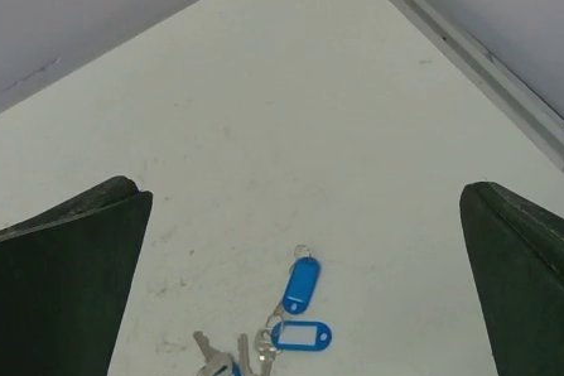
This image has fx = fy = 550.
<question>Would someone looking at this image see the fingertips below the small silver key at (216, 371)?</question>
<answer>No</answer>
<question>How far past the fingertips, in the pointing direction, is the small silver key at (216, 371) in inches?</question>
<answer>1.6 inches</answer>
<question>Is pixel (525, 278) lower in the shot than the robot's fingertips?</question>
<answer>Yes</answer>
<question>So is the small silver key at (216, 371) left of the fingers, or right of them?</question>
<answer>Left</answer>
